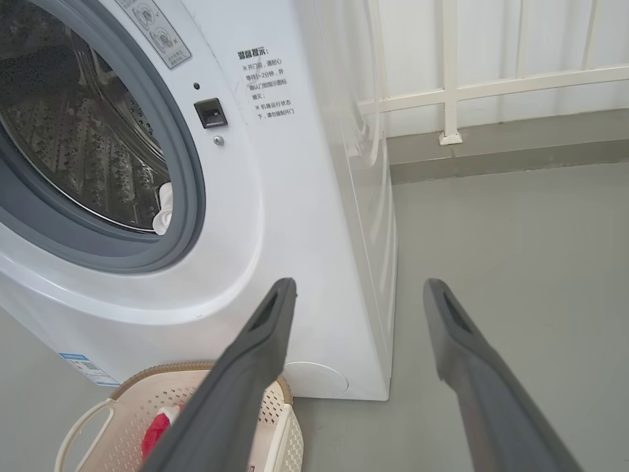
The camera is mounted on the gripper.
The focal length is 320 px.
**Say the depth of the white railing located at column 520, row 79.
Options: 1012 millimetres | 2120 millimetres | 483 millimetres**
1012 millimetres

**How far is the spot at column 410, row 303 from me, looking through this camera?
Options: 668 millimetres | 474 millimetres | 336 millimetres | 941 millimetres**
668 millimetres

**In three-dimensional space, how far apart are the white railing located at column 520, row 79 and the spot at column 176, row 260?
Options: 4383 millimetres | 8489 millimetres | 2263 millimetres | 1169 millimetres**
1169 millimetres

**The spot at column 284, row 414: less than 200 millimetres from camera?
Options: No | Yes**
No

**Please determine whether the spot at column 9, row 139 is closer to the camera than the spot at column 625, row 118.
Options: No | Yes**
Yes

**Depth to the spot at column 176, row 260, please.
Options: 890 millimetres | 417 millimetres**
417 millimetres

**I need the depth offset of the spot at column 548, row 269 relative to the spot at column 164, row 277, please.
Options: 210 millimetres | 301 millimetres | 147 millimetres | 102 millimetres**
210 millimetres

